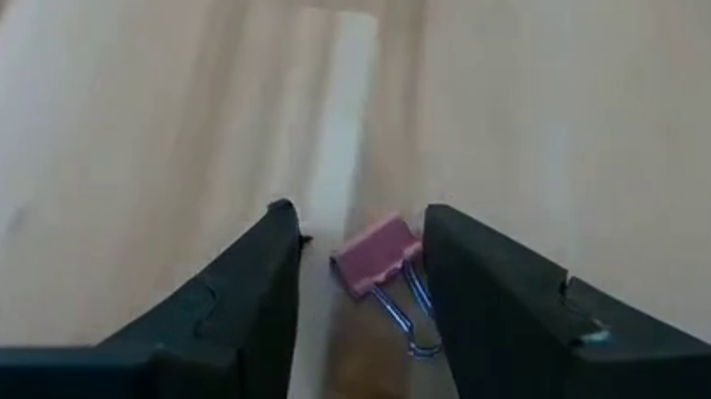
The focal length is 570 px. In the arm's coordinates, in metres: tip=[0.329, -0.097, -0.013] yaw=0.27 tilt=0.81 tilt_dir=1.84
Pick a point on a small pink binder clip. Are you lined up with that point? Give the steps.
Small pink binder clip: pixel (375, 255)
Going straight down, the gripper lands at: (371, 234)
Offset right in the image ≈ 0.001 m
Offset up in the image ≈ -0.004 m
Image right, in the arm's axes = (cos(yaw), sin(yaw)) = (cos(0.27), sin(0.27)) = (0.964, 0.267)
Image up, in the arm's axes = (-sin(yaw), cos(yaw)) = (-0.267, 0.964)
Move = offset right · image right + offset up · image up = 0.001 · (0.964, 0.267) + (-0.004) · (-0.267, 0.964) = (0.002, -0.004) m
Target = tip + move = (0.329, -0.097) + (0.002, -0.004) = (0.331, -0.101) m
Distance to move = √(0.002² + (-0.004)²) = 0.004 m
Lined up (within 0.02 m)? 0.004 < 0.02, so yes
